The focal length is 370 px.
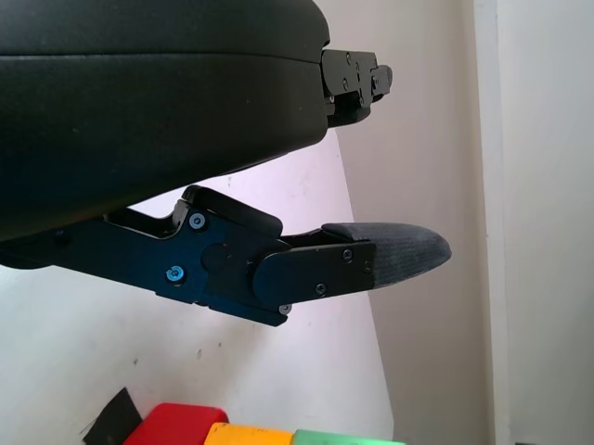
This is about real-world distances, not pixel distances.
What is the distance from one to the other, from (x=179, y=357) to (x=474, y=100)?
517mm

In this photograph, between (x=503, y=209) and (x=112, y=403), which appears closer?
(x=112, y=403)

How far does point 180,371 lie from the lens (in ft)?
0.78

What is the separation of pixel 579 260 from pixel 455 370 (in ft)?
1.05

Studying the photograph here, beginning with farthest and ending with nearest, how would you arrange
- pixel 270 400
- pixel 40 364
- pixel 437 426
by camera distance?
pixel 437 426 > pixel 270 400 > pixel 40 364

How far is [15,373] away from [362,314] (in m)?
0.58

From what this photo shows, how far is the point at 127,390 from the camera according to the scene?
0.657ft

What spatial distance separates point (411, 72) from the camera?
53.8 cm

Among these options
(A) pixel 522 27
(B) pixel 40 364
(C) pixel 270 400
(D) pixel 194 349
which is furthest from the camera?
(A) pixel 522 27

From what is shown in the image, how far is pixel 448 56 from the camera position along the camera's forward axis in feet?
1.69

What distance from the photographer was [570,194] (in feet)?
1.79

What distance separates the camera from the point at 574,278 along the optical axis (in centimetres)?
59.7

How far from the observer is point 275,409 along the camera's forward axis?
0.35 m

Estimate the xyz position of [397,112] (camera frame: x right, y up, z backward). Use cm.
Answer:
(15.9, 16.7, -56.8)

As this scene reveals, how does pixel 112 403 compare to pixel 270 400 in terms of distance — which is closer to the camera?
pixel 112 403

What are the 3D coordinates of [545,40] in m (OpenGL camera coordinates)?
(0.329, 0.237, -0.477)

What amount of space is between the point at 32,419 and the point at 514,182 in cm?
62.4

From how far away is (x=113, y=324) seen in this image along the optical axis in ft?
0.65

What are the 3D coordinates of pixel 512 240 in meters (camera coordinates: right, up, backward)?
(0.359, -0.036, -0.599)

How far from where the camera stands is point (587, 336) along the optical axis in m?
0.63

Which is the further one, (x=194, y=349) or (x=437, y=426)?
(x=437, y=426)

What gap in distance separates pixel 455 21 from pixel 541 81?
144 millimetres

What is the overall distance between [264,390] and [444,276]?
0.45 meters
